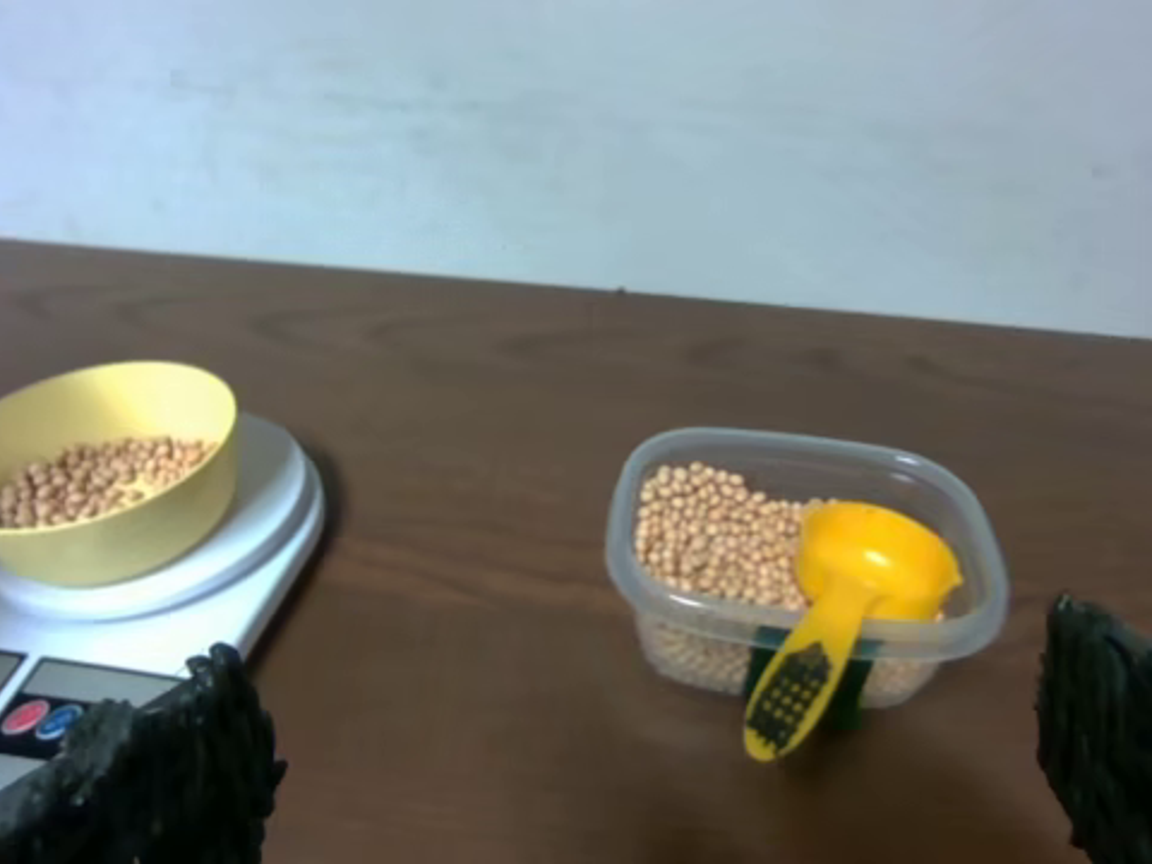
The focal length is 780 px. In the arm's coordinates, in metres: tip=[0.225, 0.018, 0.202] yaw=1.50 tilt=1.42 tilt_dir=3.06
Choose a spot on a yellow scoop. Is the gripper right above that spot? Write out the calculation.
Yellow scoop: at (848, 589)
Going straight down, the gripper lands: below the image
Offset right in the image ≈ 0.092 m
Offset up in the image ≈ 0.152 m
Image right, in the arm's axes = (cos(yaw), sin(yaw)) = (cos(1.50), sin(1.50)) = (0.071, 0.997)
Image up, in the arm's axes = (-sin(yaw), cos(yaw)) = (-0.997, 0.071)
Move = offset right · image right + offset up · image up = 0.092 · (0.071, 0.997) + 0.152 · (-0.997, 0.071) = (-0.145, 0.103) m
Goal = tip + move = (0.225, 0.018) + (-0.145, 0.103) = (0.080, 0.121) m
Length of the move = √((-0.145)² + 0.103²) = 0.178 m
Lined up (within 0.02 m)? 0.178 ≥ 0.02, so no
